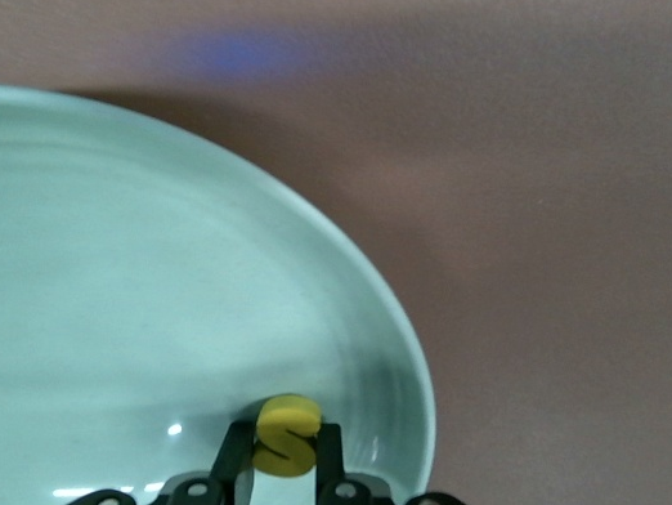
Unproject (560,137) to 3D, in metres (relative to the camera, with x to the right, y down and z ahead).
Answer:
(0.060, -0.031, 0.135)

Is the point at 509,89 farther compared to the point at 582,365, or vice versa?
the point at 582,365

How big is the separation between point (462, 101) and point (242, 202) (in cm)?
6.1

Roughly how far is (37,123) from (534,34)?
0.376 feet

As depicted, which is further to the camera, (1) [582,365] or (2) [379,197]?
(1) [582,365]

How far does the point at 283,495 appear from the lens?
0.166 metres

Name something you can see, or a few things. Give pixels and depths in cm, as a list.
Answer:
- green plate [98, 285]: 12.9 cm

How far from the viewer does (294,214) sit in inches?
4.50

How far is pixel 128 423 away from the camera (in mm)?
148

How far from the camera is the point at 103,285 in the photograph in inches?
5.07

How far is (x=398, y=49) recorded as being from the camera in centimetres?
12.0

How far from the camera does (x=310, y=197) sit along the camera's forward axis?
13.2 cm

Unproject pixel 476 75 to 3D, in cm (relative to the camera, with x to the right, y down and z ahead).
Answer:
(3.5, -4.4, 12.5)

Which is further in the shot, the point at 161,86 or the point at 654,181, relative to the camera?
the point at 654,181

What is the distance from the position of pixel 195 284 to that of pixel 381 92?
0.069 meters

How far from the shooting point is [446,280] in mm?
147

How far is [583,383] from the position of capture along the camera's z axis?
17.2cm

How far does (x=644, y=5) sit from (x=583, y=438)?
0.142m
